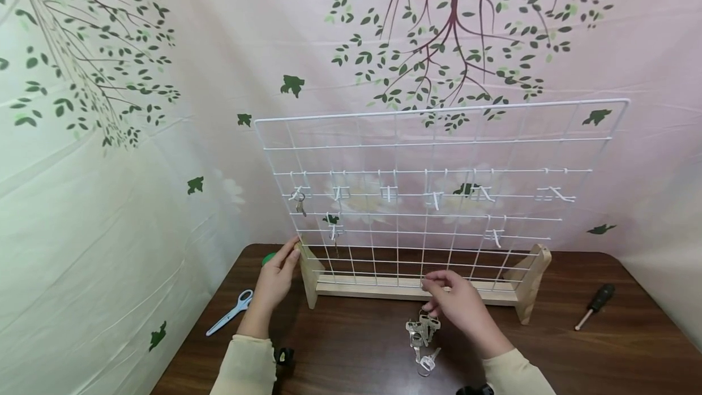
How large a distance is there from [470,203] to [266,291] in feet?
1.492

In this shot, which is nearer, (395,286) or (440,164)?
(440,164)

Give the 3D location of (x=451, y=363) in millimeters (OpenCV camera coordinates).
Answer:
(187, 345, 487)

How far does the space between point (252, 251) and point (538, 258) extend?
0.727 m

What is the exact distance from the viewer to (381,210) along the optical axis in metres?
0.620

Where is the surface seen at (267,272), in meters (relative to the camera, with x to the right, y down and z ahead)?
(-0.158, 0.157, 0.492)

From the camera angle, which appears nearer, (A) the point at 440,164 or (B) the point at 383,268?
(A) the point at 440,164

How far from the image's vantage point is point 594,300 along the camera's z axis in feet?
1.827

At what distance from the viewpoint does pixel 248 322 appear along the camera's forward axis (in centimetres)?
44.1

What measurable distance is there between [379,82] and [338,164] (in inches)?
7.54

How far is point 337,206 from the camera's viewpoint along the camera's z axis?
2.181 feet

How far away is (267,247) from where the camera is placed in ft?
2.827

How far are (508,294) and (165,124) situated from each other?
0.807m

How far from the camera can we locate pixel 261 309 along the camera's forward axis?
1.477ft

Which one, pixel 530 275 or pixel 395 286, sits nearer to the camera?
pixel 530 275

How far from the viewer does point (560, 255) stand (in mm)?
655

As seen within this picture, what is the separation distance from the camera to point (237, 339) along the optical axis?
0.424 m

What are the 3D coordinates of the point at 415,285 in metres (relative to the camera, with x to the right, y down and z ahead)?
(0.146, 0.224, 0.595)

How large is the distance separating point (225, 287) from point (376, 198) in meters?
0.479

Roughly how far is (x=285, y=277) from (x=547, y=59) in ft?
1.853

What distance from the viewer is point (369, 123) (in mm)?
460
